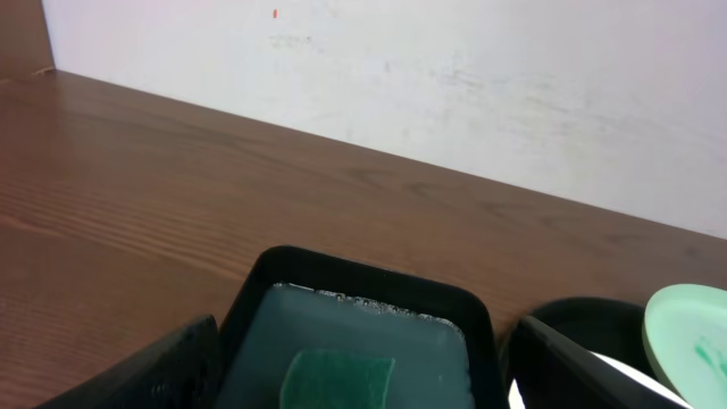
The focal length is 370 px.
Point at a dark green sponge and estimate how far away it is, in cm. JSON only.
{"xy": [336, 380], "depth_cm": 23.1}
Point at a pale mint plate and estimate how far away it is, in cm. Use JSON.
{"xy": [685, 322], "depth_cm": 36.0}
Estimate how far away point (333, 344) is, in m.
0.278
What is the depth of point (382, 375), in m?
0.240
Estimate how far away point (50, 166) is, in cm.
38.5
